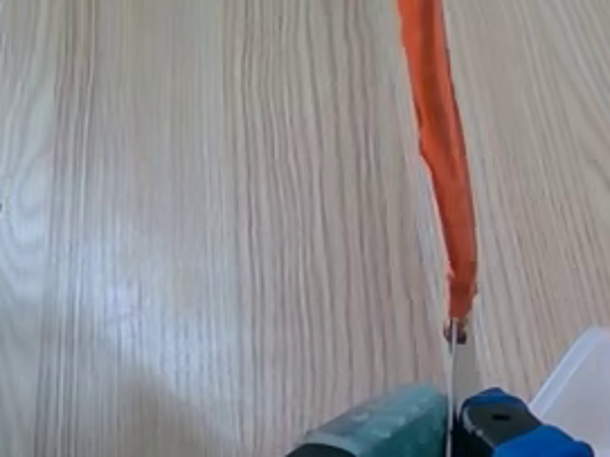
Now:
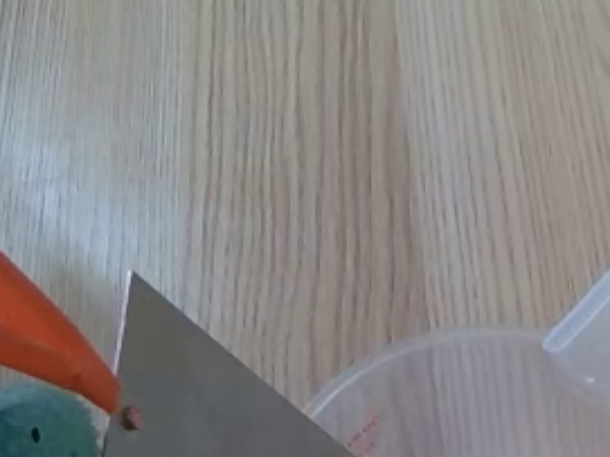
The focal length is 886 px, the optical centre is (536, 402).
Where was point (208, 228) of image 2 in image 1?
[257, 342]
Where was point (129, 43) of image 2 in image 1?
[179, 188]
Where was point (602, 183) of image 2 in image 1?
[592, 263]
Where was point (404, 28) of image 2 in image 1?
[409, 144]
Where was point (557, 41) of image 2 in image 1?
[543, 139]
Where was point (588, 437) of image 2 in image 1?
out of view
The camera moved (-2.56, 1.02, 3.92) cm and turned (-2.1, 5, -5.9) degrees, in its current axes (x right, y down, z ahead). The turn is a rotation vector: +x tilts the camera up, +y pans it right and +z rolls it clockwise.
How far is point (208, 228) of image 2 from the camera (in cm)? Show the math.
Same point in image 1: (257, 342)
Lens distortion: small
Without the rotation = (257, 342) rotated by (2.1, -5, 5.9) degrees = (178, 273)
Parallax in y = 273 − 228 = 45 px
Pixels from centre = 273 − 402 = -129 px
Depth = (focal length × move down − pixels from centre × move ahead) / parallax = (886 × 1.02 − (-129) × 3.92) / 45 = (903.72 − (-505.68)) / 45 = 1409.4 / 45 = 31.3 cm
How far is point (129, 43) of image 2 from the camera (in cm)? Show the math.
Same point in image 1: (179, 188)
Lens distortion: too large to triangulate
Estimated depth ≈ 33.9 cm
